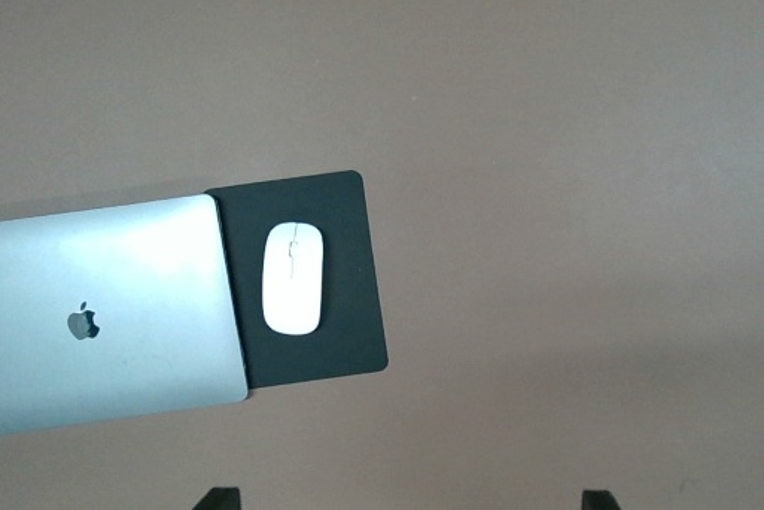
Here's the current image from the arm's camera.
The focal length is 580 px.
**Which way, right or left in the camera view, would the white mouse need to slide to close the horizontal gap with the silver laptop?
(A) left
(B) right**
(A) left

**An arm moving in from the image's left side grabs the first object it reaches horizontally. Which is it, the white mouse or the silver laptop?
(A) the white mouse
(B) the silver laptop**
(B) the silver laptop

